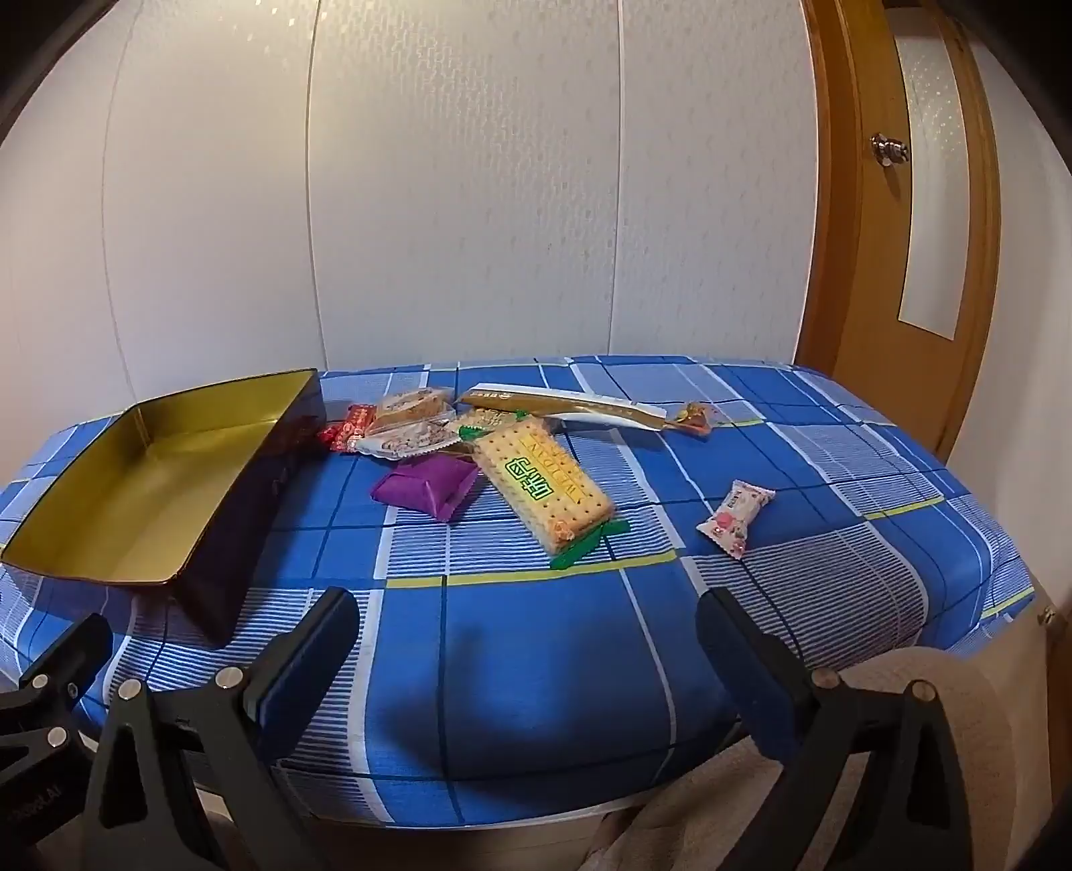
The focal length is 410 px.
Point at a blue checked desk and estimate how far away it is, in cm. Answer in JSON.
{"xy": [537, 671], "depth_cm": 17.2}
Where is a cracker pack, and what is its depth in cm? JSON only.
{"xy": [543, 490], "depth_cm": 24.4}
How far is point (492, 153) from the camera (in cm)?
39.0
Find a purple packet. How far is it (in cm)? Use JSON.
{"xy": [426, 486], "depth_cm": 24.6}
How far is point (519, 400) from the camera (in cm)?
32.8
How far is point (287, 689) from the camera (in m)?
0.066
